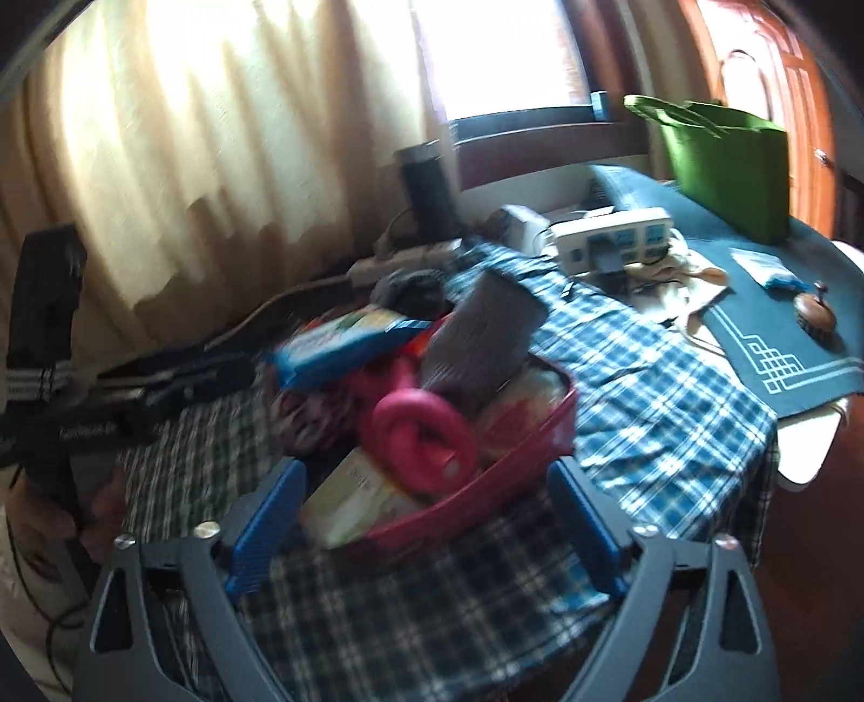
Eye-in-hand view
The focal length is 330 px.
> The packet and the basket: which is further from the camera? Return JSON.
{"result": "packet"}
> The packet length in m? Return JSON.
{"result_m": 0.086}
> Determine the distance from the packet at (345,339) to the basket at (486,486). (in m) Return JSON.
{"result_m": 0.113}
